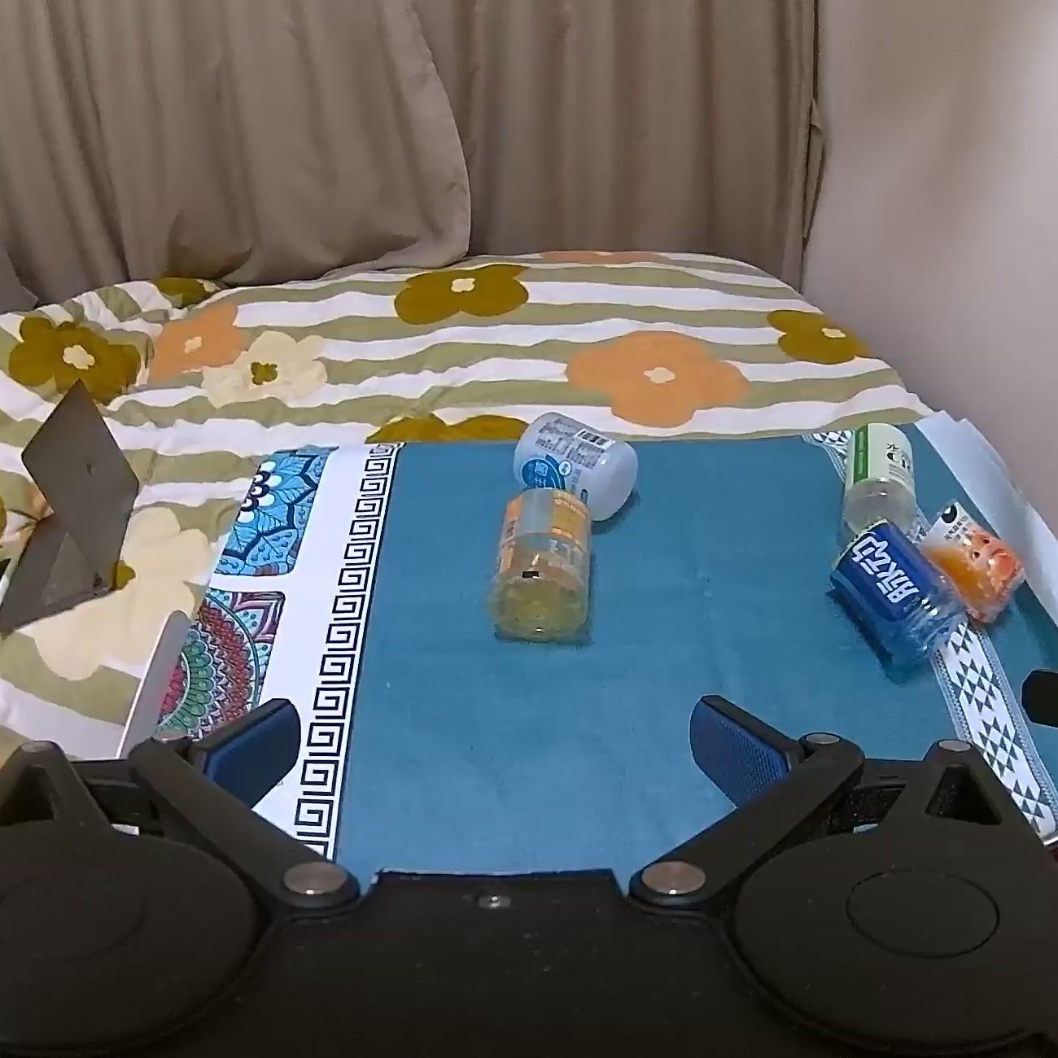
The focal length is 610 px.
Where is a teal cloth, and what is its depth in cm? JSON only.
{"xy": [475, 732], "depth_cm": 33.8}
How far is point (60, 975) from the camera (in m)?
0.04
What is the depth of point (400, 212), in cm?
123.7
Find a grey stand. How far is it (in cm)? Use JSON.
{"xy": [71, 513], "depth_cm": 60.4}
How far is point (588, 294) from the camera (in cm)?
108.6
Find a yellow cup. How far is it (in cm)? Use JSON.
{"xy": [541, 566], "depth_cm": 34.4}
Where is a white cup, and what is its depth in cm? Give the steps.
Pixel: (575, 462)
Endpoints: (520, 438), (632, 493)
Span in pixels = sqrt((632 - 520)**2 + (493 - 438)**2) = 125 px
Physical span ~ 9.1 cm
Distance = focal length * physical span / span in pixels = 610 * 9.1 / 125 = 44.4 cm
